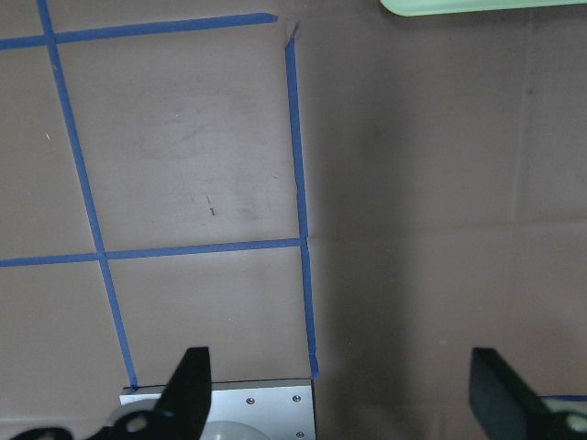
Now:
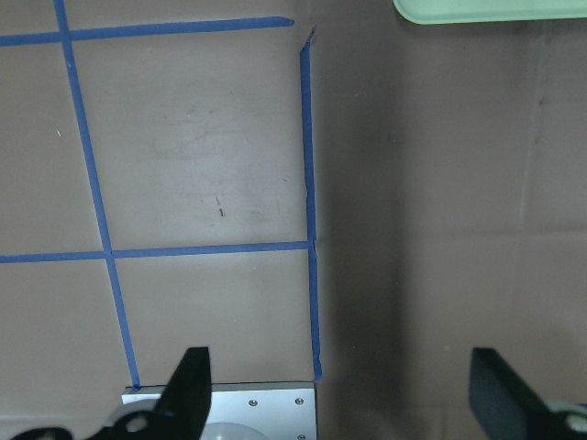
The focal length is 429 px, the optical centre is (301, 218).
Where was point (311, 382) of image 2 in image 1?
[308, 379]
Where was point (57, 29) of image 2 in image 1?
[42, 33]
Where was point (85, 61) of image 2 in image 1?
[71, 64]
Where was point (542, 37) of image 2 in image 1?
[529, 25]
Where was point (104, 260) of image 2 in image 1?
[97, 262]
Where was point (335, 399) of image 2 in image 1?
[332, 396]
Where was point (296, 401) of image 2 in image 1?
[294, 398]
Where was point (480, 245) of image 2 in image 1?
[473, 237]
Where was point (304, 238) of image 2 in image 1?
[296, 235]
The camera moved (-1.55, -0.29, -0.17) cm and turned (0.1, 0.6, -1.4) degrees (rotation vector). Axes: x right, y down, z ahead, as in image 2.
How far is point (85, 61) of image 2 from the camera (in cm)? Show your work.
Same point in image 1: (71, 64)
Lens distortion: small
Corrected for the turn = (71, 64) rotated by (-0.1, -0.6, 1.4) degrees = (69, 58)
Disparity in x = 69 - 85 = -16 px
Pixels from centre = 69 - 301 = -232 px
Depth = (focal length · move right - pixels from centre · move ahead) / disparity = (429 · (-1.55) - (-232) · (-0.17)) / (-16) = (-664.95 - 39.44) / (-16) = -704.39 / (-16) = 44.0 cm
